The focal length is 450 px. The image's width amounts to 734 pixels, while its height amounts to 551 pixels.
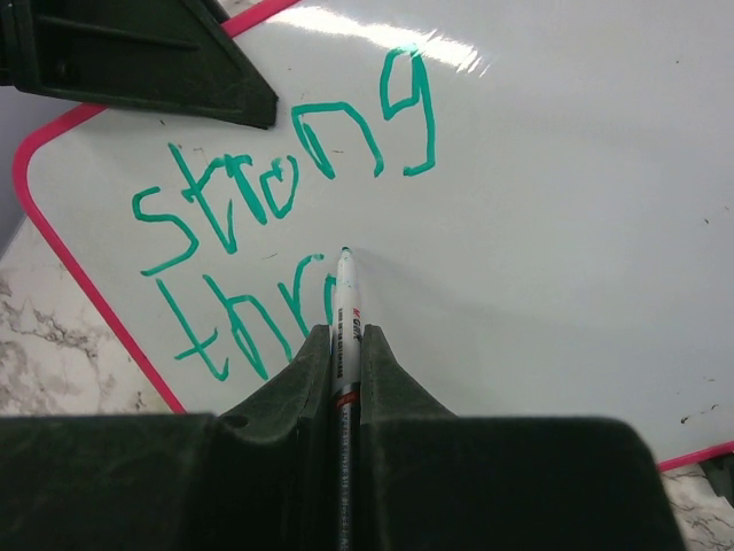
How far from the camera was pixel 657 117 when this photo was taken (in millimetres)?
175

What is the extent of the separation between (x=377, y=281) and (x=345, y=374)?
0.294ft

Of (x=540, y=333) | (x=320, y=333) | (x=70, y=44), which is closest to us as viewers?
(x=320, y=333)

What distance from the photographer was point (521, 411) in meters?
0.225

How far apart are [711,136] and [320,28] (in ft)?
0.524

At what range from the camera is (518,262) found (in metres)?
0.197

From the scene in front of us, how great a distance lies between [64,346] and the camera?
1.359 feet

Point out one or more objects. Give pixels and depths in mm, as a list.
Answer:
- white green-tipped marker (343, 311): 144 mm

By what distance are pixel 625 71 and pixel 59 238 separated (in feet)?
0.802

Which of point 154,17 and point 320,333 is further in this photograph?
point 154,17

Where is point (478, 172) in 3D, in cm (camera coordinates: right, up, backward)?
(4.4, 4.3, -18.3)

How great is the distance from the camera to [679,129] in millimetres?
177

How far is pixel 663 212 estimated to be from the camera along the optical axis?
0.189 metres

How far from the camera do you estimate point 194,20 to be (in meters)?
0.157

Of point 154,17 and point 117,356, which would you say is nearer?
point 154,17

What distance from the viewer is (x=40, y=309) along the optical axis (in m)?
0.437

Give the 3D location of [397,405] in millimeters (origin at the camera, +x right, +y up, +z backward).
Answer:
(5, -24, -84)

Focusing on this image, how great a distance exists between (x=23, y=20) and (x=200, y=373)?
0.506 ft
